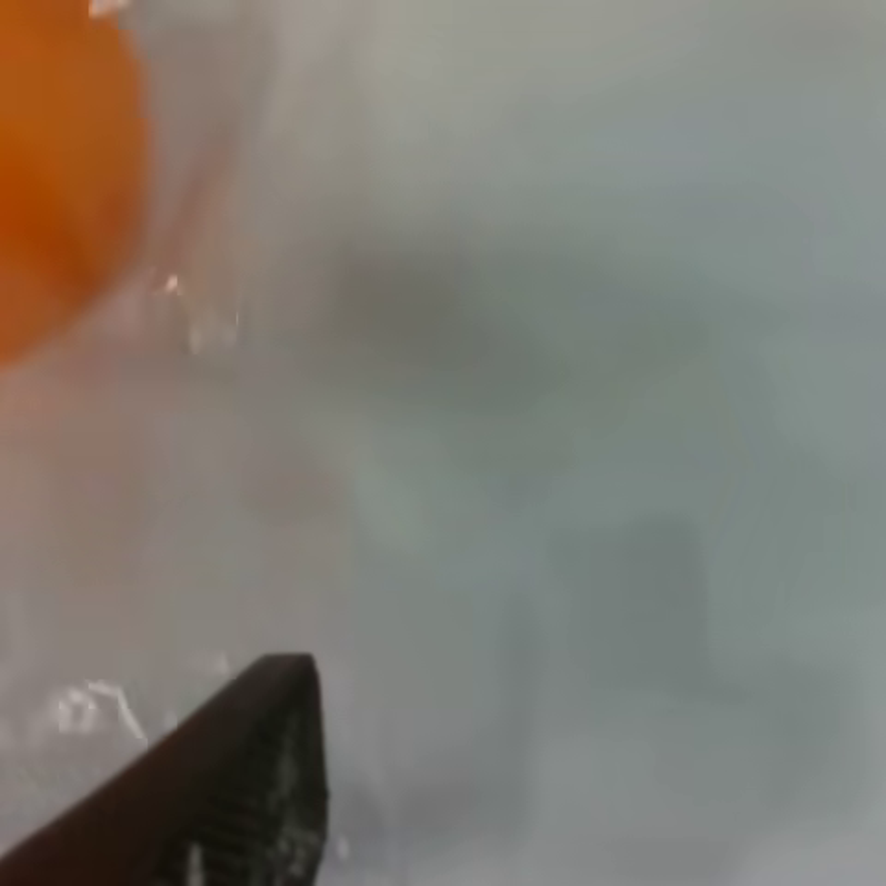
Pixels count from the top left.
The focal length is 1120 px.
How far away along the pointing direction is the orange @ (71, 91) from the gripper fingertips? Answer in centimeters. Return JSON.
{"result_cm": 7.6}

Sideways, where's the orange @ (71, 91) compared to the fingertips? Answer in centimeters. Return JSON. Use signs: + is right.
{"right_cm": -7.7}

